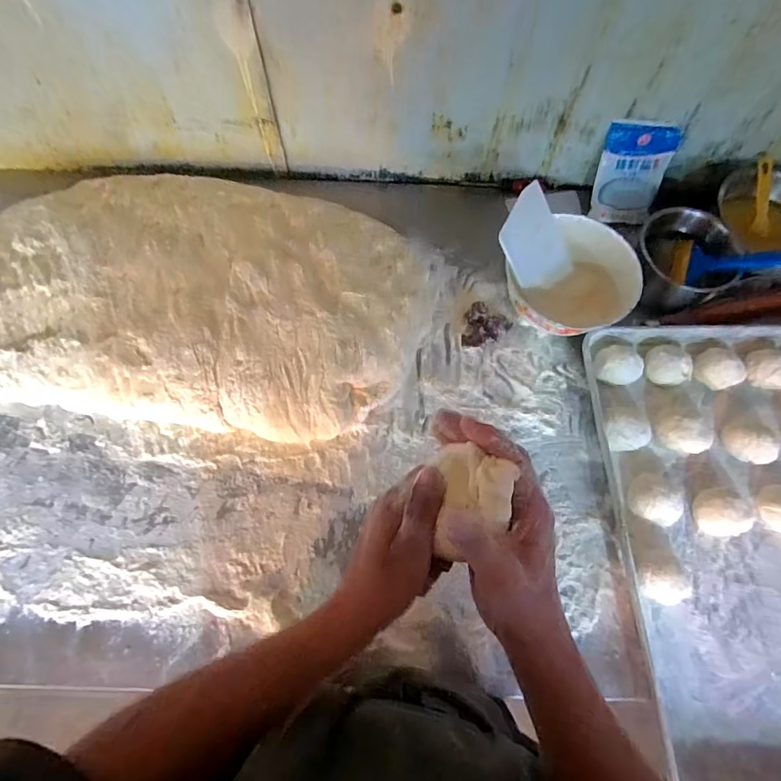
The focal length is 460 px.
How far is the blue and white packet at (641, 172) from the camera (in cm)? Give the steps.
Endpoints: (648, 121), (621, 223)
Real size ≈ 17.8 cm
Size in the image = √((648 − 621)² + (223 − 121)²) = 106 px
Depth = focal length × real size ÷ size in the image = 460 × 17.8 ÷ 106 = 77.2 cm
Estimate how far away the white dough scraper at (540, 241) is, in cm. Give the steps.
Endpoints: (520, 193), (555, 283)
Real size ≈ 14.7 cm
Size in the image = √((555 − 520)² + (283 − 193)²) = 97 px
Depth = focal length × real size ÷ size in the image = 460 × 14.7 ÷ 97 = 69.7 cm
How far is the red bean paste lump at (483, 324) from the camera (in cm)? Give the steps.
Endpoints: (463, 324), (511, 324)
Real size ≈ 7.7 cm
Size in the image = 511 − 463 = 48 px
Depth = focal length × real size ÷ size in the image = 460 × 7.7 ÷ 48 = 73.8 cm
